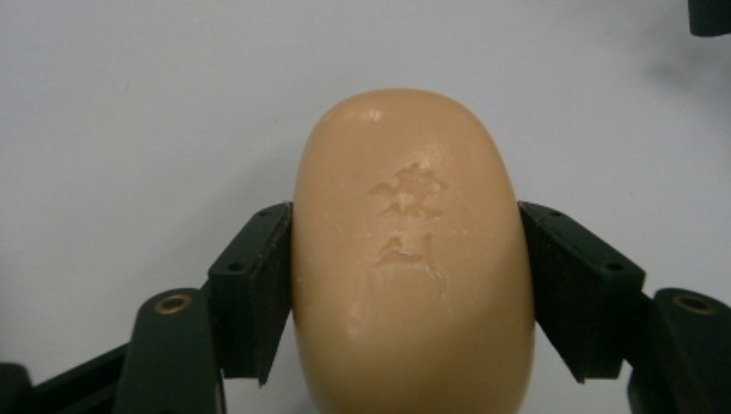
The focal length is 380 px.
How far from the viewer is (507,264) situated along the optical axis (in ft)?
0.262

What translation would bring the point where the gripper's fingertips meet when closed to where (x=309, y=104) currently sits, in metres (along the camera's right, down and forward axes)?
(-0.038, -0.060, 0.078)

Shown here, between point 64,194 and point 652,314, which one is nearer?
point 652,314

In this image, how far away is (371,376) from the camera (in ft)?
0.231

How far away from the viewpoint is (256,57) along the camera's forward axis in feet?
0.672

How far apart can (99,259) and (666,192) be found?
0.255 metres

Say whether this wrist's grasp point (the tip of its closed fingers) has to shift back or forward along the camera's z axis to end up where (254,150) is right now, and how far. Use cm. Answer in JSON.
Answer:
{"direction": "forward", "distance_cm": 6.5}

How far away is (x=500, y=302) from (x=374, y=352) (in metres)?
0.028

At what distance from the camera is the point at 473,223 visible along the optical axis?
8.0cm

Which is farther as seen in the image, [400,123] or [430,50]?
[430,50]

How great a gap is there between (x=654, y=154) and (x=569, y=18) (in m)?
0.101

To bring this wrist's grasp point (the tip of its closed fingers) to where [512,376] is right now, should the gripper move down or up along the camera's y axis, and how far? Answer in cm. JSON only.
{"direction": "down", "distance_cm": 2.8}

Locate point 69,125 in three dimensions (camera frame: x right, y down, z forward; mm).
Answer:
(-145, -40, 182)

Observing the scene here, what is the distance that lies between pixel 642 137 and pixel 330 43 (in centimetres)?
17.3

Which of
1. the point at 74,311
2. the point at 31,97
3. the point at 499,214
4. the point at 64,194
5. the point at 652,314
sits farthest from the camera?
the point at 31,97

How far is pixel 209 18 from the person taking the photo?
0.713 ft

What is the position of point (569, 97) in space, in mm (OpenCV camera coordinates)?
(110, -59, 200)

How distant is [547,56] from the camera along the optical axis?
21.3 centimetres

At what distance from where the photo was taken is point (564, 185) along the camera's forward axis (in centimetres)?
17.6

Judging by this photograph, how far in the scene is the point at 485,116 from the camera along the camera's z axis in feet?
0.631

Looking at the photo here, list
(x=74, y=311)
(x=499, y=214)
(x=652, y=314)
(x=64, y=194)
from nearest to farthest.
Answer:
(x=652, y=314), (x=499, y=214), (x=74, y=311), (x=64, y=194)

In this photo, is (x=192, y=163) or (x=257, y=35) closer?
(x=192, y=163)

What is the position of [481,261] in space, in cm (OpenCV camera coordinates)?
(2.4, 1.1, 7.8)

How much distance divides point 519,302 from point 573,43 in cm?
20.1

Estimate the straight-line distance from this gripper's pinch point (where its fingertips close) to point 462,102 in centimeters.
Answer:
11.1

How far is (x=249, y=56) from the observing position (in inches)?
8.07

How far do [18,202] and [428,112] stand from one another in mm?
184
